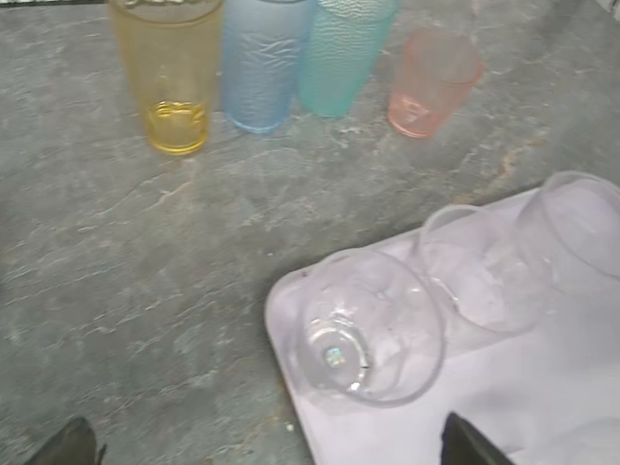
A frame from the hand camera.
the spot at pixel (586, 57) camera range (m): 0.589
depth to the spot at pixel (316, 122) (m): 0.433
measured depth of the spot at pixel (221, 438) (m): 0.281
